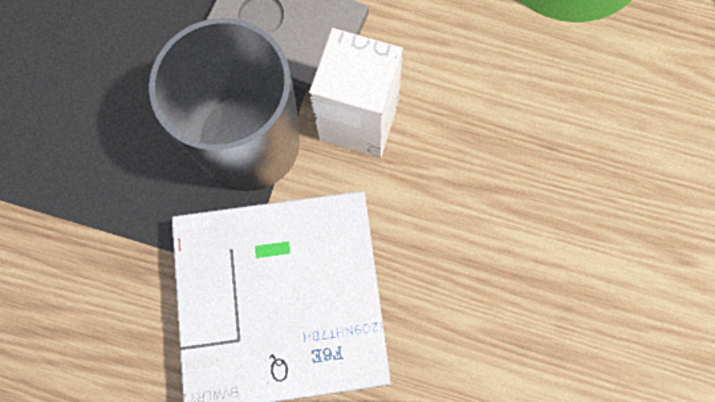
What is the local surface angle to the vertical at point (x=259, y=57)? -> 2°
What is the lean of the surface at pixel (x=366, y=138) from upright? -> 0°
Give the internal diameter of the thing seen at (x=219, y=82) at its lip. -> 0.058m
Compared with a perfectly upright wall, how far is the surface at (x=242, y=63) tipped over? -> 2°
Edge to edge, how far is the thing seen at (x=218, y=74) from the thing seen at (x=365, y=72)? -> 0.008m
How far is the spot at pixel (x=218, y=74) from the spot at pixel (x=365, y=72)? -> 0.087m
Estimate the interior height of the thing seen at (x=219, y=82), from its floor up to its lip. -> 0.086m
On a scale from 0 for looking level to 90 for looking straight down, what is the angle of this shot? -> 77°
